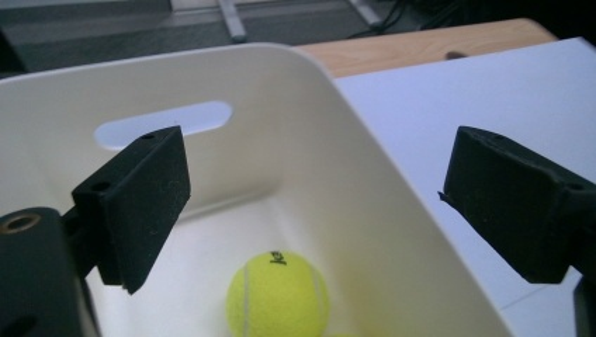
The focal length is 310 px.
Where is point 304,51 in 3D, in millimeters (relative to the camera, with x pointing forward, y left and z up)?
(453, -10, 175)

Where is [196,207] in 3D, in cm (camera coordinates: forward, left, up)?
(26.3, 8.8, -3.3)

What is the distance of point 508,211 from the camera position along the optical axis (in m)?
0.074

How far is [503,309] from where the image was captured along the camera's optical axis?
10.07 inches

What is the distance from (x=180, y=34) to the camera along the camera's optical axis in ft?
4.837

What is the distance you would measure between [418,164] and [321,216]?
0.156m

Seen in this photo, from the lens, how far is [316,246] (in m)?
0.248

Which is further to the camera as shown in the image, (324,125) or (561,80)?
(561,80)

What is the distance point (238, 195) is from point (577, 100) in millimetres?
511

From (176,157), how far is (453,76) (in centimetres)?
44.3

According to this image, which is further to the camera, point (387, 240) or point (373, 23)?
point (373, 23)

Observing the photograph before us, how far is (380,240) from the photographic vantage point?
0.164 metres

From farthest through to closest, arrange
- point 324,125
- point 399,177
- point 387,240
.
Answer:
point 324,125, point 387,240, point 399,177

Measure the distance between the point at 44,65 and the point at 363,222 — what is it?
1.595 meters

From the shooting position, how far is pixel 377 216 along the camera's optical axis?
0.161 meters

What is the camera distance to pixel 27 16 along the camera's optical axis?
1384 mm

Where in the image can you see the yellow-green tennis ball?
[279,295]

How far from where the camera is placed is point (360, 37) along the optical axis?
5.541 feet

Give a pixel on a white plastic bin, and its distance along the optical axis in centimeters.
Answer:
(338, 174), 18.7 centimeters
